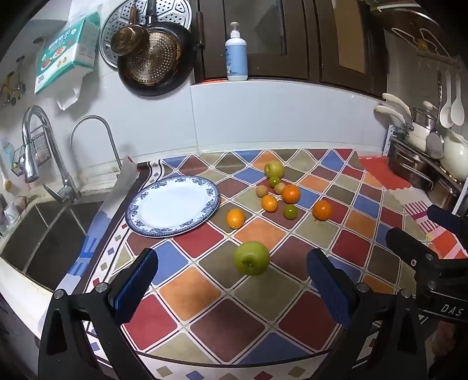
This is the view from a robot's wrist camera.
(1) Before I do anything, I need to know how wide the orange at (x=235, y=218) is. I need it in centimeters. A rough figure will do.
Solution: 3 centimeters.
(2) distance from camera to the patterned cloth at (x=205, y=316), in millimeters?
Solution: 194 millimeters.
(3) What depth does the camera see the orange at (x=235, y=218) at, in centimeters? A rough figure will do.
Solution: 31 centimeters.
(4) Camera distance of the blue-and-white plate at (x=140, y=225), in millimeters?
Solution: 327 millimeters.
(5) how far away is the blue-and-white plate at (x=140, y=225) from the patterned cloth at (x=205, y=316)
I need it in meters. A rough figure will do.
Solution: 0.22 meters.
